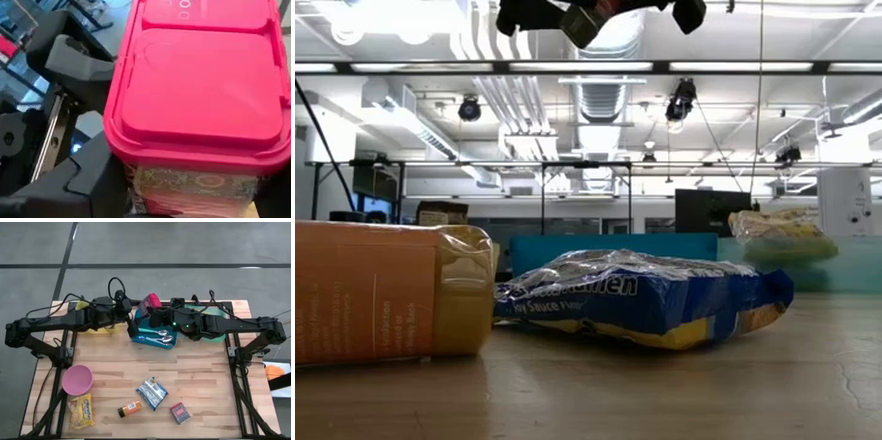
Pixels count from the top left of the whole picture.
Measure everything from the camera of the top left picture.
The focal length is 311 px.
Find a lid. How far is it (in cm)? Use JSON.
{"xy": [199, 75], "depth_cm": 8.0}
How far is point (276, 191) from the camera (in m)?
0.083
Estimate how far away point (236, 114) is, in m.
0.073
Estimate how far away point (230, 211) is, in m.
0.104
